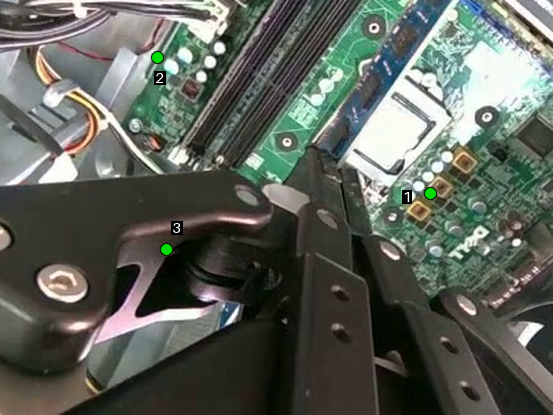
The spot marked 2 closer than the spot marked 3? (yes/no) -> No.
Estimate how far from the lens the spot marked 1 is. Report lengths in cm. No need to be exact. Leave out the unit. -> 31
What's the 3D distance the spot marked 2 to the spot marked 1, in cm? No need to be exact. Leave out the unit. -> 17
